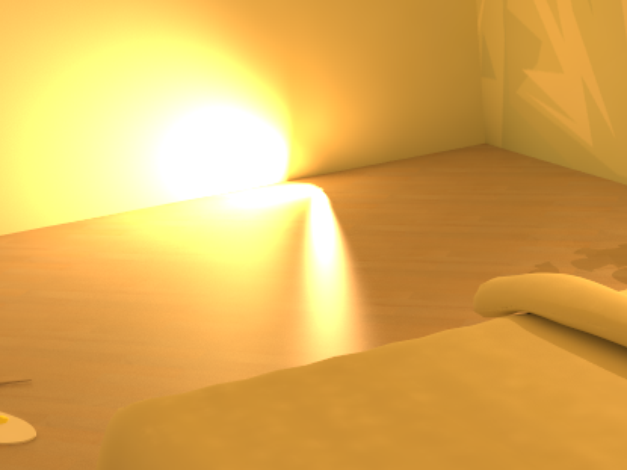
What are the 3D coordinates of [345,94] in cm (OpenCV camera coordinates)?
(12, -55, 524)

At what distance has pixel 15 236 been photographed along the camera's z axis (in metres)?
4.76

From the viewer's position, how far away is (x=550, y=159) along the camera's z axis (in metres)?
5.13

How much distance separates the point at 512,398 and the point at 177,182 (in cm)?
317

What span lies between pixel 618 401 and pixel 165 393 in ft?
4.94

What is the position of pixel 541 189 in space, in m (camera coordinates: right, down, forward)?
(0.79, -0.16, 4.76)

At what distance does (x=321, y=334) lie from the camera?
3.54 meters

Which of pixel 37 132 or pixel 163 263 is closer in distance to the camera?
pixel 163 263

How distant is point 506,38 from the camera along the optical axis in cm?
524

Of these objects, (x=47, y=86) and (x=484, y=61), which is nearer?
(x=47, y=86)

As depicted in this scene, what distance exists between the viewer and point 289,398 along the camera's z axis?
2.05m

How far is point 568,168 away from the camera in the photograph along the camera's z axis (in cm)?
502

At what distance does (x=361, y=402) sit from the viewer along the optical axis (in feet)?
6.63

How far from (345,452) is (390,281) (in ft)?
6.79

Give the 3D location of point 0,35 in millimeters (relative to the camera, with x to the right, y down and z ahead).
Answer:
(-1104, -704, 4639)

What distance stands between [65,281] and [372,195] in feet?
4.10

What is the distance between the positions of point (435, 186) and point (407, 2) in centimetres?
81

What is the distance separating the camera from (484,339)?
2.22 meters

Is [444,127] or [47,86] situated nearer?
[47,86]

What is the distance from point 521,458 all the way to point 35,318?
7.62 feet

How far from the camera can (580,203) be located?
14.9 feet

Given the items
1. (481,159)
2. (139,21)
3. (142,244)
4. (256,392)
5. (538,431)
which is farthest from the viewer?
(481,159)

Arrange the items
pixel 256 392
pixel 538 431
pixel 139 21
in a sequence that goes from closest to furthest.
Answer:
pixel 538 431, pixel 256 392, pixel 139 21
